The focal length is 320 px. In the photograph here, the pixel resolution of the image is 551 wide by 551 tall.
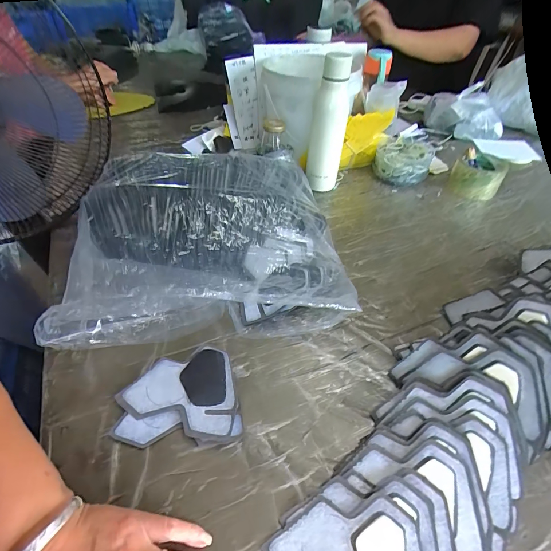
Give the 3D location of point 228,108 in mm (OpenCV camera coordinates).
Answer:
(-113, -400, 773)

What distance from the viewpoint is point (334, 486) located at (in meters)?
0.295

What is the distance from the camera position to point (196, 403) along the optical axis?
1.135 ft

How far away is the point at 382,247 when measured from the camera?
0.567 metres

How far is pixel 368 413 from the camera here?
35.6 cm

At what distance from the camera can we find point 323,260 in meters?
0.470

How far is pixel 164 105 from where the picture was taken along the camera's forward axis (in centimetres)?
108.2

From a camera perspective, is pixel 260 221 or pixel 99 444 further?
pixel 260 221

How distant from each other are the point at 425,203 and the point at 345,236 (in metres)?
0.214

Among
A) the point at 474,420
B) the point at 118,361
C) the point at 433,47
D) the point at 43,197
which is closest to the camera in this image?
the point at 474,420

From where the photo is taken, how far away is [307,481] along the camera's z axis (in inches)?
12.12

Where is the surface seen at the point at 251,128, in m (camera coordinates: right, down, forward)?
(-0.060, -0.370, 0.809)

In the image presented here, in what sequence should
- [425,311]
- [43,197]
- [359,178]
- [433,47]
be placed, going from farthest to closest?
[433,47]
[359,178]
[43,197]
[425,311]

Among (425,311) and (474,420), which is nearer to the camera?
(474,420)

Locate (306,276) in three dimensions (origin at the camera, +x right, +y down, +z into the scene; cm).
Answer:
(4.3, 0.1, 44.1)

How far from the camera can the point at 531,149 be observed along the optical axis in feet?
2.712

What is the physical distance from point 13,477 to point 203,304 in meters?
0.257

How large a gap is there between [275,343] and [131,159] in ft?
1.258

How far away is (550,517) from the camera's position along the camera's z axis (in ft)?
0.943

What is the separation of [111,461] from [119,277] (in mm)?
185

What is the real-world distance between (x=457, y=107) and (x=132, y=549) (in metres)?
1.057

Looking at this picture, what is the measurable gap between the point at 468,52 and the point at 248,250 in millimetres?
1055

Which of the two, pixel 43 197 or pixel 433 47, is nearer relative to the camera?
pixel 43 197
